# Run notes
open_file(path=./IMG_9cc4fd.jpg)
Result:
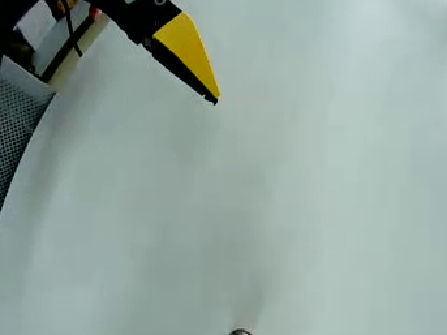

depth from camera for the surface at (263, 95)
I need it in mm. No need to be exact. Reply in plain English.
The surface at (263, 95) has a depth from the camera of 200 mm.
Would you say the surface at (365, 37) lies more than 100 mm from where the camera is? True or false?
True.
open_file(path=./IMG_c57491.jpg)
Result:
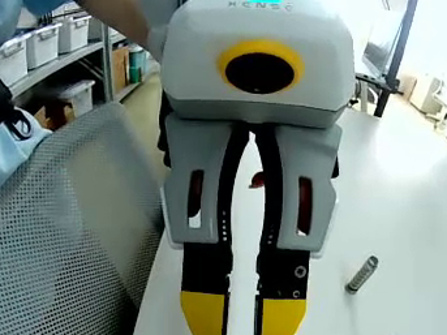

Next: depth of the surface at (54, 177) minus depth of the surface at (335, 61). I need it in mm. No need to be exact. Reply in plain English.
The camera's distance to the surface at (54, 177) is greater than its distance to the surface at (335, 61) by 154 mm.
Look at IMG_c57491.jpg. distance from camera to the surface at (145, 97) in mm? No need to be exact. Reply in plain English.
The surface at (145, 97) appears at a camera distance of 2759 mm.
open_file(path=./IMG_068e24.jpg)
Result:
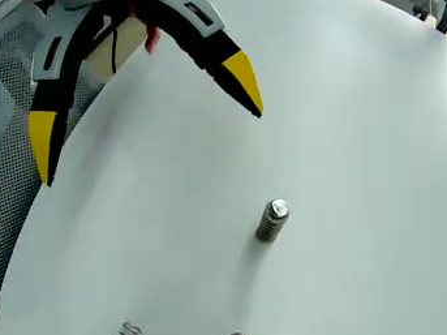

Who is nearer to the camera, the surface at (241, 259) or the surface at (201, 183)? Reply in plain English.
Comparing how far the surface at (241, 259) and the surface at (201, 183) are from the camera, the nearer is the surface at (241, 259).
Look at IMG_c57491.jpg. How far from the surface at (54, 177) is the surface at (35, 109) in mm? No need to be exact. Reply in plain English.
The 3D distance between the surface at (35, 109) and the surface at (54, 177) comes to 1611 mm.
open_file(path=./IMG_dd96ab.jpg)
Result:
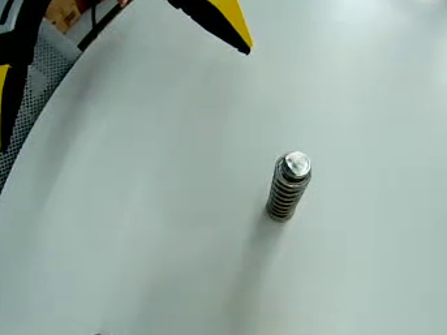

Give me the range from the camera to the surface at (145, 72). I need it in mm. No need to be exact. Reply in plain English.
The image puts the surface at (145, 72) at a depth of 222 mm.
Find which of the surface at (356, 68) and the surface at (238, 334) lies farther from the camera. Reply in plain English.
Seen from the camera, of the surface at (356, 68) and the surface at (238, 334) the further one is the surface at (356, 68).
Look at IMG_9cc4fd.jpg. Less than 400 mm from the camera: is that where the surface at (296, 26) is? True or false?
True.
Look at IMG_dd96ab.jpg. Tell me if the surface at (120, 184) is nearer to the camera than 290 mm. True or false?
True.
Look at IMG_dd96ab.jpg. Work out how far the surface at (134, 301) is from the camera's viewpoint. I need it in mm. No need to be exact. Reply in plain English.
The surface at (134, 301) is at a depth of 140 mm.
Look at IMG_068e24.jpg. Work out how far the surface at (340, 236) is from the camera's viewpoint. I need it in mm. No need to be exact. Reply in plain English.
As far as I can tell, the surface at (340, 236) is 215 mm from the camera.
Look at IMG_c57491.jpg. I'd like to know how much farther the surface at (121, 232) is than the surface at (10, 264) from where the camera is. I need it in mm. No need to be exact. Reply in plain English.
The extra depth of the surface at (121, 232) over the surface at (10, 264) is 132 mm.
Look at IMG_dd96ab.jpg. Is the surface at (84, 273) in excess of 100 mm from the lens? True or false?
True.
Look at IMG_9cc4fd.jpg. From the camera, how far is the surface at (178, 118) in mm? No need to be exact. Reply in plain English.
The distance from the camera to the surface at (178, 118) is 198 mm.
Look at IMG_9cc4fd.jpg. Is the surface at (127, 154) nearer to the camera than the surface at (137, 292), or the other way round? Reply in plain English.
From the camera's viewpoint, the closer of the surface at (137, 292) and the surface at (127, 154) is the surface at (137, 292).
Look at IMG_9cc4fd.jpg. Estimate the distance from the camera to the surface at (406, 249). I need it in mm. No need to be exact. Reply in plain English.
As far as I can tell, the surface at (406, 249) is 154 mm from the camera.
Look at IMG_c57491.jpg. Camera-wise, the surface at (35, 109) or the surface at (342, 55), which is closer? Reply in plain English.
Between the surface at (342, 55) and the surface at (35, 109), the nearer to the camera turns out to be the surface at (342, 55).
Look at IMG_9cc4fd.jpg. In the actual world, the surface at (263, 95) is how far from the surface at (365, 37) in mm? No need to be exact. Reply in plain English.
The estimated distance from the surface at (365, 37) to the surface at (263, 95) is 132 mm.
